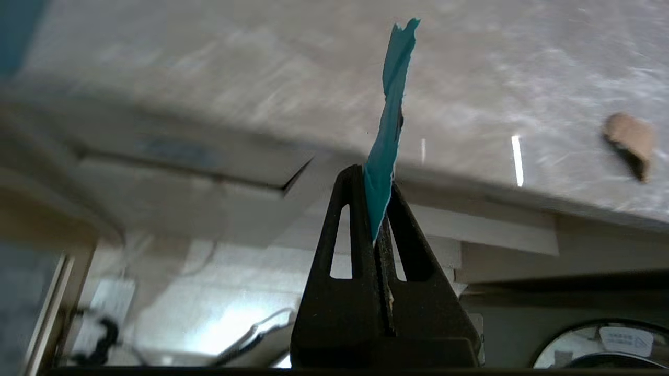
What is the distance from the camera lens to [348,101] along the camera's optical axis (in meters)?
0.334

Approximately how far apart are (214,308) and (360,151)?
0.880 m

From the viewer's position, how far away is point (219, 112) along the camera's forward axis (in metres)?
0.282

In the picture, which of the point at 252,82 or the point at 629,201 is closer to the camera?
the point at 252,82

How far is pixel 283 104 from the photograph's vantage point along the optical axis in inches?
12.07

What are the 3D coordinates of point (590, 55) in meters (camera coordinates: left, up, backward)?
(-0.401, 0.216, -0.532)

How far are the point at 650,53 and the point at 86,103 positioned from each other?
0.841 metres

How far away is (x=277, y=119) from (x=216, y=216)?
361 millimetres

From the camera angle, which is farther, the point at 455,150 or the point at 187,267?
the point at 187,267

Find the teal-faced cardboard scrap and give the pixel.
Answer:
(390, 119)

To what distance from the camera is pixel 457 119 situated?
0.379 m

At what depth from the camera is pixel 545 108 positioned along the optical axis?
17.42 inches

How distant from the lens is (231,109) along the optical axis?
0.941ft

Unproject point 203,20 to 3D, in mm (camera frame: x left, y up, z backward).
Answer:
(120, 156, -308)

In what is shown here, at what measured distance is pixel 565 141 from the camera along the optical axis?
1.420 ft

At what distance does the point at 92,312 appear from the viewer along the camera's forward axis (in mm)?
914

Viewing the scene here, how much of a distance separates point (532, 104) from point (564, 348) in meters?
0.702

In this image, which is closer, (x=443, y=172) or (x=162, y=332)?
(x=443, y=172)
